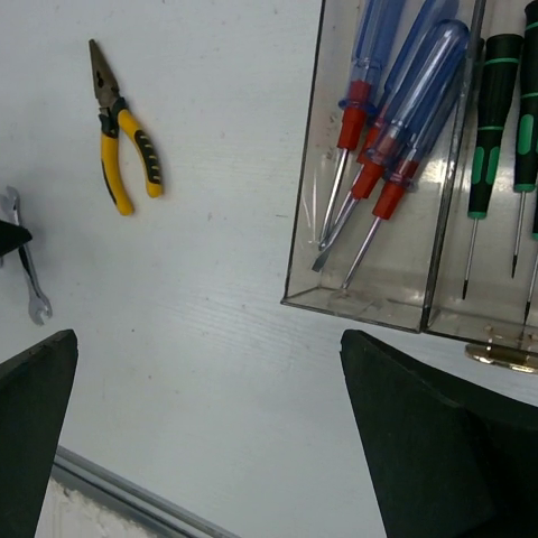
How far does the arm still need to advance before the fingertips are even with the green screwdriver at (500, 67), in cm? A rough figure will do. 16
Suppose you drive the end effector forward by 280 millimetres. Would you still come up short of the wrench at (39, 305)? no
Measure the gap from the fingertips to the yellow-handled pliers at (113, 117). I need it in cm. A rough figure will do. 30
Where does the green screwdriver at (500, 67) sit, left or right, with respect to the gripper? right
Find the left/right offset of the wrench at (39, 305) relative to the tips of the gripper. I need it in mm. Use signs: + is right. -184
